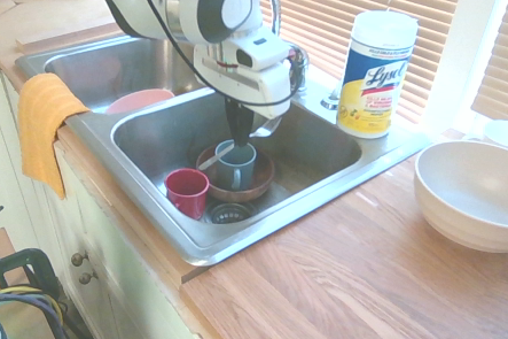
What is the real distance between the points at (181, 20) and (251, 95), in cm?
18.4
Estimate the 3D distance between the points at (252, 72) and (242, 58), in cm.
2.6
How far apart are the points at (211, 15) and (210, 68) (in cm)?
21.1
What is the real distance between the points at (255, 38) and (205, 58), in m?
0.12
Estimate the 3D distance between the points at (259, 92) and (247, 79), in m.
0.03
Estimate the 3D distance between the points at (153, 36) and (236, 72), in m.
0.15
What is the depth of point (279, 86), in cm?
64.9
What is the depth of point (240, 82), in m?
0.70
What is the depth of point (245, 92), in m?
0.70
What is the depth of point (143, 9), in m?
0.58
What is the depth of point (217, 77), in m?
0.75
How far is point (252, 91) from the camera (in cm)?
68.2
